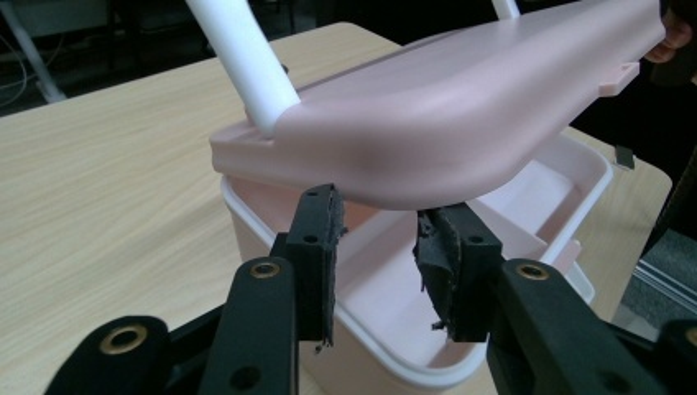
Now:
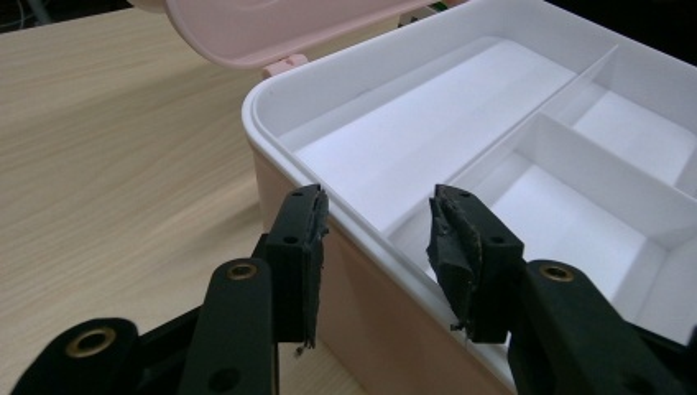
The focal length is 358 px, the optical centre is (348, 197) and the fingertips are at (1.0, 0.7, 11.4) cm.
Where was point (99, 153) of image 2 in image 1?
[109, 209]
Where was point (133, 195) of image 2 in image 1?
[138, 242]
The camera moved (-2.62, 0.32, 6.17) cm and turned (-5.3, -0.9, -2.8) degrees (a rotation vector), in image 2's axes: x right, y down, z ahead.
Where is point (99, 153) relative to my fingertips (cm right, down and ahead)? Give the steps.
Same point in image 1: (109, 209)
Lens distortion: small
Without the rotation = (109, 209) rotated by (5.3, 0.9, 2.8) degrees = (117, 164)
Parallax in x = 117 − 99 = 18 px
Pixels from centre = 117 − 348 = -231 px
Depth = (focal length × move right − pixels from centre × move ahead) ÷ parallax = (358 × (-2.62) − (-231) × 6.17) ÷ 18 = (-937.96 − (-1425.27)) ÷ 18 = 487.31 ÷ 18 = 27.1 cm
Right of the camera ≈ -19.1 cm
Down from the camera ≈ -3.4 cm
Offset = (right, down, depth) − fingertips = (-19.1, -3.4, 27.1) − (1.0, 0.7, 11.4) = (-20.1, -4.1, 15.7) cm
Between the fingers? no
